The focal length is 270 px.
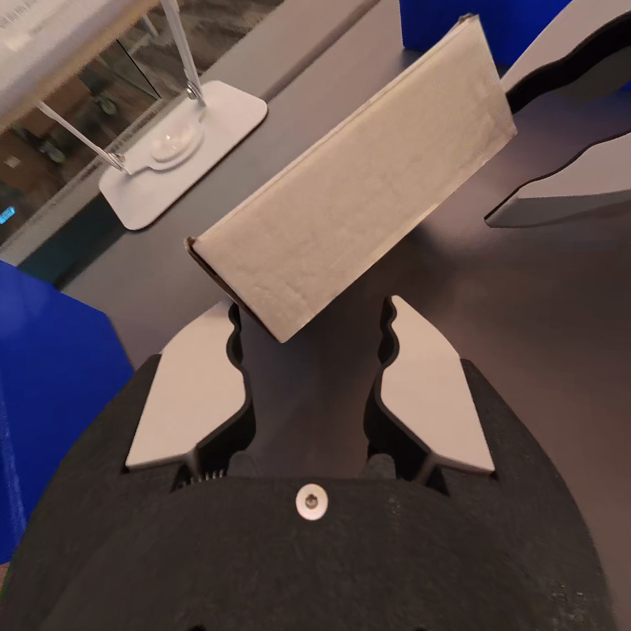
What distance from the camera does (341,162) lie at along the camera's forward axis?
10.6 centimetres

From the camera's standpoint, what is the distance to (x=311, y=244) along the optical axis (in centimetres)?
10.8

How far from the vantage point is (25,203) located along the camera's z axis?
218.7cm

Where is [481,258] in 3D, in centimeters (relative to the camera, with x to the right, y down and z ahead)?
(11.5, -4.0, 18.3)

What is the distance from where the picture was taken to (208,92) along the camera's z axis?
374 mm

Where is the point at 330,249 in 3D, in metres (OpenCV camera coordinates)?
(0.006, -0.027, 0.111)

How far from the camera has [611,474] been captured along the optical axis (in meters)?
0.13

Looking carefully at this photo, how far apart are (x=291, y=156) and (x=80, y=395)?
27.3 cm

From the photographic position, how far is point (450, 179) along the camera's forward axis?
0.401 feet

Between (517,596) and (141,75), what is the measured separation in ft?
11.10

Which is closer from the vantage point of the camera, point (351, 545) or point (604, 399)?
point (351, 545)

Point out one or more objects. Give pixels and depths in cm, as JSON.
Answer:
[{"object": "grey worktop", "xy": [526, 315], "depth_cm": 16.2}, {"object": "shut pale cardboard mailer box", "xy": [348, 190], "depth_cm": 10.9}]

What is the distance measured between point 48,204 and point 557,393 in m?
3.03

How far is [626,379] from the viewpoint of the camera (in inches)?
5.44

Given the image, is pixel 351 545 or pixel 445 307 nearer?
pixel 351 545

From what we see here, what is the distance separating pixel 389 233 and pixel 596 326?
137 mm

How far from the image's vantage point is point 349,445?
0.17 meters
